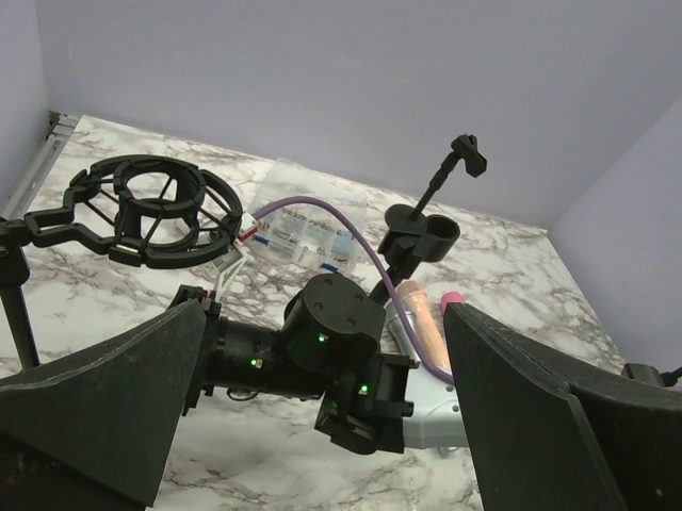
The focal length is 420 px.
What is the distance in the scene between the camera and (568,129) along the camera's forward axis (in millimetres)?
920

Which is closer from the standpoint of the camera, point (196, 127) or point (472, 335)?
point (472, 335)

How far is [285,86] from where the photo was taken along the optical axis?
0.770 m

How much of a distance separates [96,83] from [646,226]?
114.6cm

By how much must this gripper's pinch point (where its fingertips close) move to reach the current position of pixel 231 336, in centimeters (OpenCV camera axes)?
(-8.4, 4.3, 18.8)

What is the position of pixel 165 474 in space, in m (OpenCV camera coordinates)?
(-0.183, 0.220, 0.425)

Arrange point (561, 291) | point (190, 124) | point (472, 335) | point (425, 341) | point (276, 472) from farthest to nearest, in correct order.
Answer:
point (561, 291), point (190, 124), point (425, 341), point (276, 472), point (472, 335)

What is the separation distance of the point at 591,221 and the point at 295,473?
0.950m

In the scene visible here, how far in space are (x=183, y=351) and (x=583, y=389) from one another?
0.110 meters

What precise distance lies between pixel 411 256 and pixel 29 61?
0.654 metres

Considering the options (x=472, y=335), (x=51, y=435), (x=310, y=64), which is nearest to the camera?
(x=51, y=435)

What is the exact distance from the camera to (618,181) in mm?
993

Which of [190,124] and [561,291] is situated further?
[561,291]

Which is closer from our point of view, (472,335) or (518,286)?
(472,335)

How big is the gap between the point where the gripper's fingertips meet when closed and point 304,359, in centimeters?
19.1

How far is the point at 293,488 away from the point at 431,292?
17.02 inches

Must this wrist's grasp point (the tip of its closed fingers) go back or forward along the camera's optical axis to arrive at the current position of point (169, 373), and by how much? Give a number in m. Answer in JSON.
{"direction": "back", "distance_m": 0.028}

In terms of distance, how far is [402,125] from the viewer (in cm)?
86.0

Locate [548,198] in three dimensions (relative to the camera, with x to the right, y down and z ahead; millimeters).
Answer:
(527, -160, 1069)

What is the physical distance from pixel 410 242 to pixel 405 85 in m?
0.469

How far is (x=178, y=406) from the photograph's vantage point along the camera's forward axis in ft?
0.417

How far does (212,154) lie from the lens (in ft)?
2.650

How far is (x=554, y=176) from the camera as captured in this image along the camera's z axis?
101.7 centimetres

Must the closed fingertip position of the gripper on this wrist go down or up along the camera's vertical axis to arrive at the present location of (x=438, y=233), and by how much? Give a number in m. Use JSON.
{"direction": "up", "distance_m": 0.051}

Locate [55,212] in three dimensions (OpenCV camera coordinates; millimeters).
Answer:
(-156, -26, 224)

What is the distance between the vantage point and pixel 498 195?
1.040 metres

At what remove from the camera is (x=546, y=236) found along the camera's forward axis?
111.9cm
